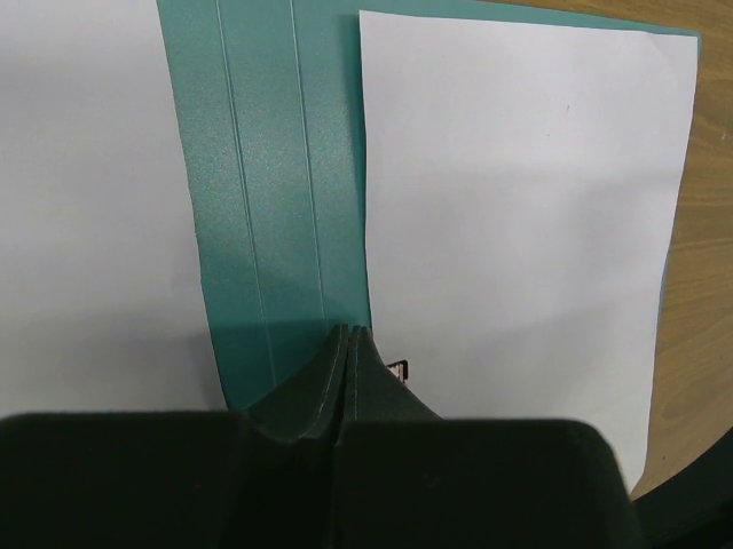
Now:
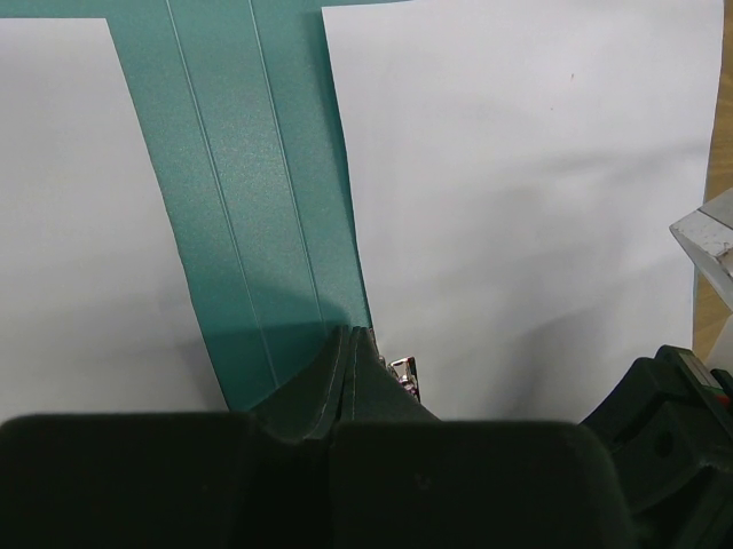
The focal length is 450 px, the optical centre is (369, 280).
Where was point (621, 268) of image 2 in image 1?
[599, 284]
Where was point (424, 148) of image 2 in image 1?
[436, 156]
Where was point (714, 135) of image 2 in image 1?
[685, 167]
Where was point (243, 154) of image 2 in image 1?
[269, 147]
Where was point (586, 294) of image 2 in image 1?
[568, 307]
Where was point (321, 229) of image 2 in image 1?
[335, 226]
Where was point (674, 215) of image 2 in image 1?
[647, 238]
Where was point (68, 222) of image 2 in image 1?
[92, 200]
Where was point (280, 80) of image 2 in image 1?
[310, 78]
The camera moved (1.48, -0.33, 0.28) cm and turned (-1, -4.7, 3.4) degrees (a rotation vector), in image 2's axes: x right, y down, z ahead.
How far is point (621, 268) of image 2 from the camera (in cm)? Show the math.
In image 1: (599, 284)
Lens distortion: small
Corrected for the turn = (599, 284) rotated by (1, 4.7, -3.4) degrees = (647, 261)
Shift in x = 647 - 621 = 26 px
Pixels from centre = 647 - 369 = 278 px
Depth = (focal length × move right - pixels from centre × move ahead) / shift = (450 × 1.48 - 278 × 0.28) / 26 = (666 - 77.84) / 26 = 588.16 / 26 = 22.6 cm
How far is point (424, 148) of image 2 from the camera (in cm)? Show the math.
In image 1: (436, 156)
Lens distortion: small
Corrected for the turn = (436, 156) rotated by (1, 4.7, -3.4) degrees = (467, 141)
Shift in x = 467 - 424 = 43 px
Pixels from centre = 467 - 369 = 98 px
Depth = (focal length × move right - pixels from centre × move ahead) / shift = (450 × 1.48 - 98 × 0.28) / 43 = (666 - 27.44) / 43 = 638.56 / 43 = 14.9 cm
